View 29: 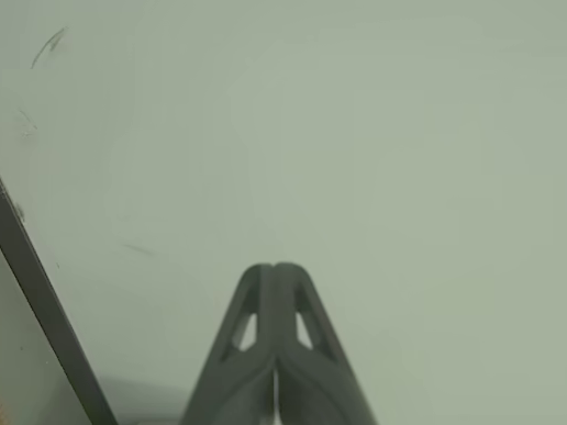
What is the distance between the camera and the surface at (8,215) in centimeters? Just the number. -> 66.9
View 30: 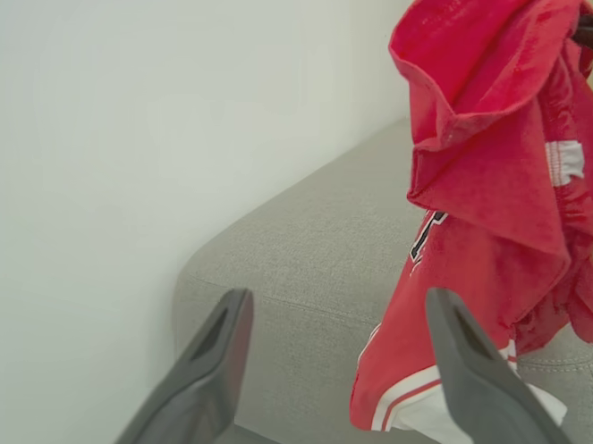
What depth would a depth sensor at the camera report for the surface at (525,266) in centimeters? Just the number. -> 21.2
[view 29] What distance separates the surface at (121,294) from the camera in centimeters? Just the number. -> 71.9
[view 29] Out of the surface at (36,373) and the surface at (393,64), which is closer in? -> surface at (393,64)
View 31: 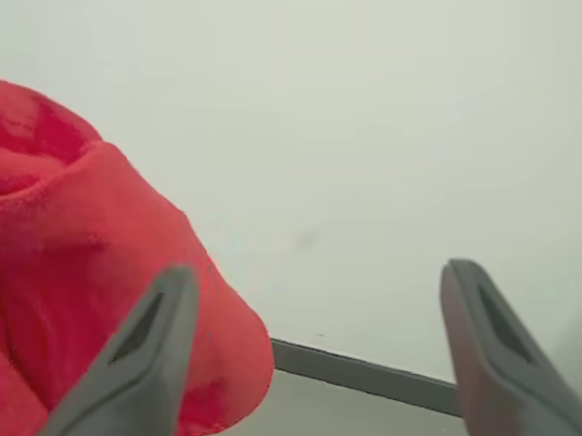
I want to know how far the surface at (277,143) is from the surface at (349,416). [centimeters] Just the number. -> 31.1
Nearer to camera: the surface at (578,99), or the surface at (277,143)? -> surface at (578,99)
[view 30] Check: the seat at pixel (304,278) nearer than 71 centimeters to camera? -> Yes.
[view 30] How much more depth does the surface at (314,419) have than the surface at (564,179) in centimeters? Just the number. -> 27.9
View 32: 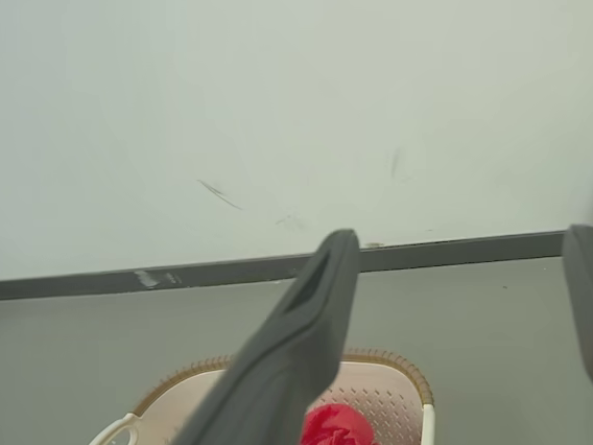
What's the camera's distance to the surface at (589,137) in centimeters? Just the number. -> 51.8
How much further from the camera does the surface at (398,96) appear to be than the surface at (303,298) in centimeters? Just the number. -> 46.9
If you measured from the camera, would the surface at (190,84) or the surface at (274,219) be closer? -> surface at (190,84)
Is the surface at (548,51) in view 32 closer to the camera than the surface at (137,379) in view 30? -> Yes.
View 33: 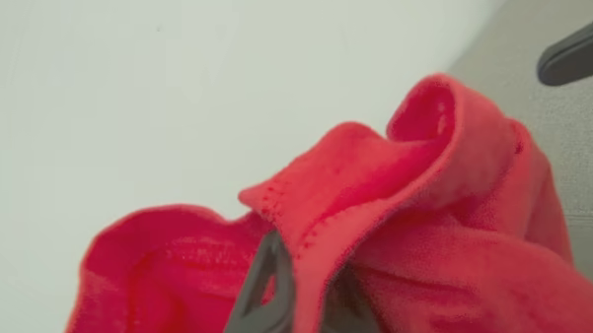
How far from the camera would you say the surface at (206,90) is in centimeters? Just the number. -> 52.1
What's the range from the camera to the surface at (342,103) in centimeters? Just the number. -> 66.2
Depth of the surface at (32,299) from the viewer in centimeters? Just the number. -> 41.0
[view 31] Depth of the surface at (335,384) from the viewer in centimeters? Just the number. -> 67.2
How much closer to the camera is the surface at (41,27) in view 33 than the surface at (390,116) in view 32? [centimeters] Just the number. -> 17.2
